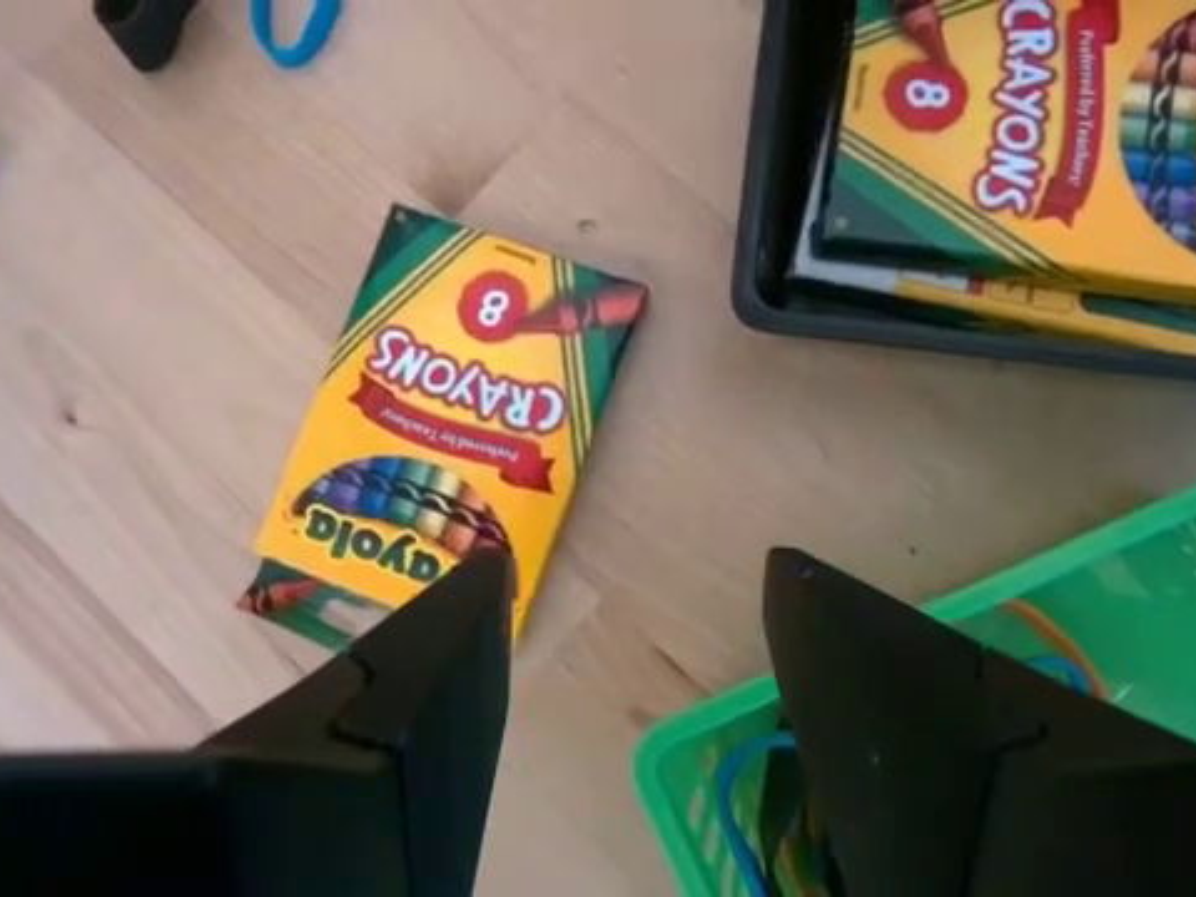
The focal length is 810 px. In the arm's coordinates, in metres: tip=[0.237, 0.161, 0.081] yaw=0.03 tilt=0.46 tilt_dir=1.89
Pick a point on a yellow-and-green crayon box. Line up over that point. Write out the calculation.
Yellow-and-green crayon box: at (442, 427)
Where the gripper would land: (666, 548)
Error right in the picture ≈ -0.055 m
Error up in the picture ≈ 0.030 m
Picture right, in the arm's axes = (cos(yaw), sin(yaw)) = (cos(0.03), sin(0.03)) = (1.000, 0.030)
Picture up, in the arm's axes = (-sin(yaw), cos(yaw)) = (-0.030, 1.000)
Move = error right × picture right + error up × picture up = -0.055 × (1.000, 0.030) + 0.030 × (-0.030, 1.000) = (-0.056, 0.028) m
New position = tip + move = (0.237, 0.161) + (-0.056, 0.028) = (0.181, 0.189) m
Distance to move = √((-0.056)² + 0.028²) = 0.063 m
Lined up already (within 0.02 m)? 0.063 ≥ 0.02, so no
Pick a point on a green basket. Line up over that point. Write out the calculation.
Green basket: at (1174, 651)
Where the gripper would land: (666, 548)
Error right in the picture ≈ 0.118 m
Error up in the picture ≈ -0.024 m
Picture right, in the arm's axes = (cos(yaw), sin(yaw)) = (cos(0.03), sin(0.03)) = (1.000, 0.030)
Picture up, in the arm's axes = (-sin(yaw), cos(yaw)) = (-0.030, 1.000)
Move = error right × picture right + error up × picture up = 0.118 × (1.000, 0.030) + (-0.024) × (-0.030, 1.000) = (0.119, -0.020) m
New position = tip + move = (0.237, 0.161) + (0.119, -0.020) = (0.356, 0.141) m
Distance to move = √(0.119² + (-0.020)²) = 0.121 m
Lined up already (within 0.02 m)? 0.121 ≥ 0.02, so no
